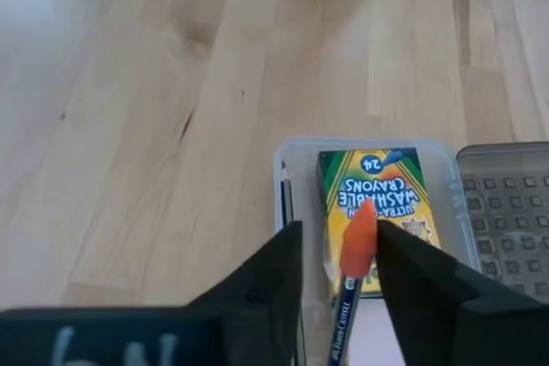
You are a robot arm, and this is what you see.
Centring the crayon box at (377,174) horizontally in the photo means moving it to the left.
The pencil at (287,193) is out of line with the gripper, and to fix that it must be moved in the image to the right.
